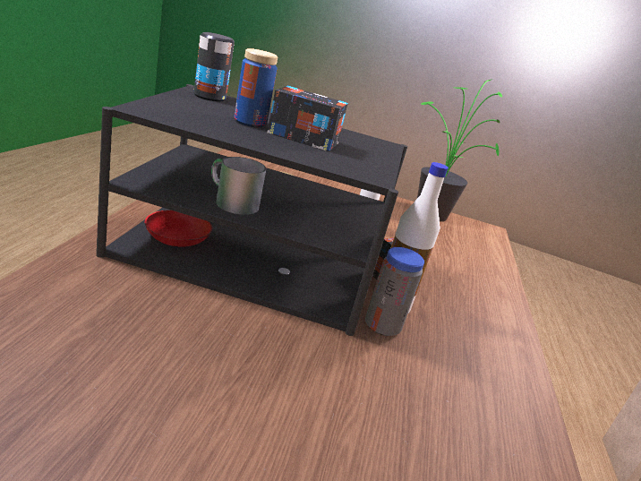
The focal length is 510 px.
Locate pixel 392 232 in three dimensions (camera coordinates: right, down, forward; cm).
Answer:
(19.3, -2.2, 135.2)

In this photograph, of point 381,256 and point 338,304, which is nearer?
point 338,304

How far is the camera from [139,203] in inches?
46.04

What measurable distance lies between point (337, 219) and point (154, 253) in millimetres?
357

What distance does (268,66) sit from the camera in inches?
34.46

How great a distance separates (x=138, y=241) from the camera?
1.000m

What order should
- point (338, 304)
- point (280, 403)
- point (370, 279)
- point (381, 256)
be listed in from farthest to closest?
point (381, 256) → point (338, 304) → point (370, 279) → point (280, 403)

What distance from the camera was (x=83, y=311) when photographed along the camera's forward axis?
803mm

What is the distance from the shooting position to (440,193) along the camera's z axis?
144.2cm

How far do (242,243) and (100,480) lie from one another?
1.930 ft

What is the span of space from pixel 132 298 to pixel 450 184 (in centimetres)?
92.8

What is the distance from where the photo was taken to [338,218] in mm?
984

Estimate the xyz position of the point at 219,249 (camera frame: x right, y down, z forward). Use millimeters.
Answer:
(-206, 18, 1043)

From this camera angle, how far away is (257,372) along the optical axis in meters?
0.768

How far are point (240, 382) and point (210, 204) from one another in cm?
32.8

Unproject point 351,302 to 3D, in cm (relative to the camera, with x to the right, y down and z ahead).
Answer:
(6.0, 11.9, 97.7)

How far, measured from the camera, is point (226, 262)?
100.3cm

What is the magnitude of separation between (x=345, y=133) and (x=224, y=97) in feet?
0.849

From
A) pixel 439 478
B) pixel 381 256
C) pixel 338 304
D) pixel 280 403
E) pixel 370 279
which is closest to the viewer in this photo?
pixel 439 478

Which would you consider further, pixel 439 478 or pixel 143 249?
pixel 143 249

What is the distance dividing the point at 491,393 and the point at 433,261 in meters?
0.455

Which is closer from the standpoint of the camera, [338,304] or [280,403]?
[280,403]

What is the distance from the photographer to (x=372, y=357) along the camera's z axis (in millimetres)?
860
